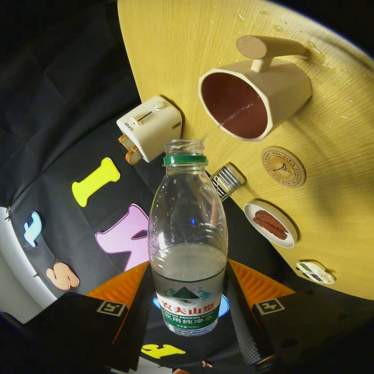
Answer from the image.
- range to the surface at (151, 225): 114 millimetres
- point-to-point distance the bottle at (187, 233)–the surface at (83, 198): 844 millimetres
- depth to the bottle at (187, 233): 103 millimetres
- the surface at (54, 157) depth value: 825 millimetres
